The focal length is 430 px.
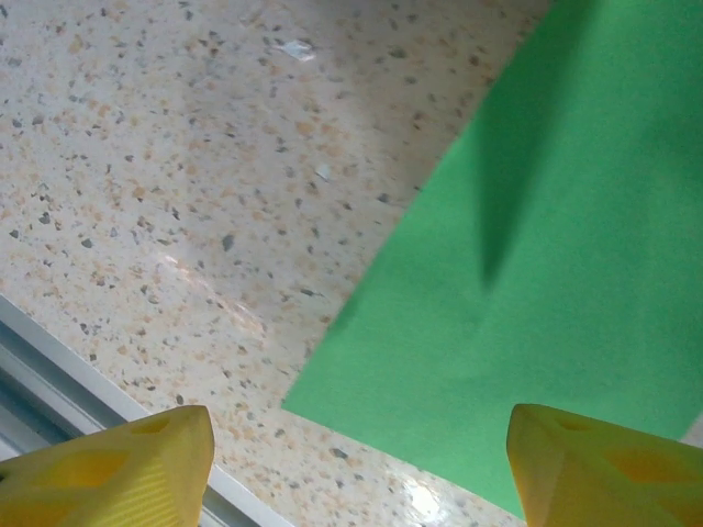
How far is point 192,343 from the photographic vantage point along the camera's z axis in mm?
136

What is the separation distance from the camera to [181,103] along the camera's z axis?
128 mm

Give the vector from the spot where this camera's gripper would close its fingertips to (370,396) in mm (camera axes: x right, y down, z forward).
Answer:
(4, 4, 35)

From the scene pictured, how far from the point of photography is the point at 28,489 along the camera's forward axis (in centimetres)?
6.1

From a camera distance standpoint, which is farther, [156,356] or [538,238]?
[156,356]

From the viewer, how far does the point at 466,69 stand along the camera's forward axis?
0.380 ft

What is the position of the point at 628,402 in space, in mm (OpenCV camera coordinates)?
(77, 37, 118)

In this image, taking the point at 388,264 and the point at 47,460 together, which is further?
the point at 388,264

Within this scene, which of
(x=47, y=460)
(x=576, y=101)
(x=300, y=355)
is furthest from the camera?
(x=300, y=355)

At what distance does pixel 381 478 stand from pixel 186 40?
0.474 ft

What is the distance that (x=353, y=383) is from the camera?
12.9cm

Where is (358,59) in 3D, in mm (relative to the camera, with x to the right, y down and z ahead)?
(2, -58, 120)

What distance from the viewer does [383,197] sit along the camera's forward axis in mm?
123

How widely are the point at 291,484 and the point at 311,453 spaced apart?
1.3 cm

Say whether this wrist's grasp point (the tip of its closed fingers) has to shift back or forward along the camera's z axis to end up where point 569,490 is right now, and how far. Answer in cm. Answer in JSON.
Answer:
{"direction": "back", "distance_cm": 2.4}

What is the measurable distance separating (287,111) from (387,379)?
3.28 inches

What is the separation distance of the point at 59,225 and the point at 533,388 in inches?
6.10

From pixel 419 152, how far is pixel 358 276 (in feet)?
0.128

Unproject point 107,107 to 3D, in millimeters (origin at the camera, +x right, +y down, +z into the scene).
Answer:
(-76, -50, 132)

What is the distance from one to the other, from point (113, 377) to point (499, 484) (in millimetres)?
126

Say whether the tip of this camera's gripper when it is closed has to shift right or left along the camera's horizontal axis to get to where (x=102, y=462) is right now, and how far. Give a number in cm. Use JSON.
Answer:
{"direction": "left", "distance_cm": 4.4}

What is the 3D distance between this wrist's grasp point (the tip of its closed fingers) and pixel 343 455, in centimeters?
4.6

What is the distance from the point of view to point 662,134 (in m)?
0.108

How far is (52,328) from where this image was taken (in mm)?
143

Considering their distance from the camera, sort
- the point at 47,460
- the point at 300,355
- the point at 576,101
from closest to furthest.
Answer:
1. the point at 47,460
2. the point at 576,101
3. the point at 300,355

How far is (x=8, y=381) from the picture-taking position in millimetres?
152

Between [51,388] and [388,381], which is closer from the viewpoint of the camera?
[388,381]
